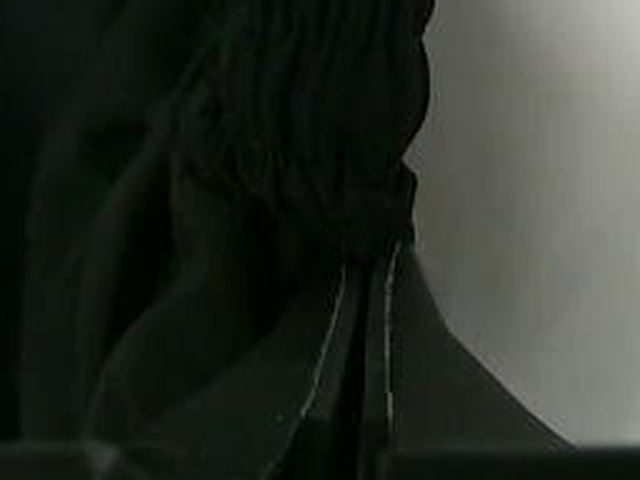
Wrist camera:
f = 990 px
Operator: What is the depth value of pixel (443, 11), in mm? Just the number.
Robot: 254
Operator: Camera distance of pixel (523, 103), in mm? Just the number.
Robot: 250
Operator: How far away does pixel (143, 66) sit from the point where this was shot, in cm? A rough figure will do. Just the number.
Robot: 26
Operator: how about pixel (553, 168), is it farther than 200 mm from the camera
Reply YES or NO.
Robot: YES
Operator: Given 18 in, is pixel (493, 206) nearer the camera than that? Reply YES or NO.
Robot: YES
